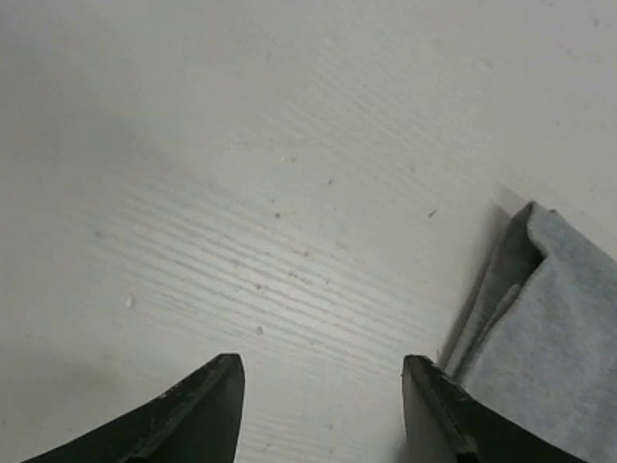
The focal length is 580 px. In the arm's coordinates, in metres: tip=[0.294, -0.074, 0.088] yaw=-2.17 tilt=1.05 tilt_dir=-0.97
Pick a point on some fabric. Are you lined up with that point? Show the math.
Fabric: pixel (566, 347)
Spot straight below the gripper: (213, 360)
Error right in the image ≈ 0.188 m
Error up in the image ≈ 0.003 m
Image right, in the arm's axes = (cos(yaw), sin(yaw)) = (cos(-2.17), sin(-2.17)) = (-0.564, -0.826)
Image up, in the arm's axes = (-sin(yaw), cos(yaw)) = (0.826, -0.564)
Move = error right × image right + error up × image up = 0.188 × (-0.564, -0.826) + 0.003 × (0.826, -0.564) = (-0.104, -0.157) m
New position = tip + move = (0.294, -0.074) + (-0.104, -0.157) = (0.190, -0.231) m
Distance to move = √((-0.104)² + (-0.157)²) = 0.188 m
Lined up (within 0.02 m)? 0.188 ≥ 0.02, so no
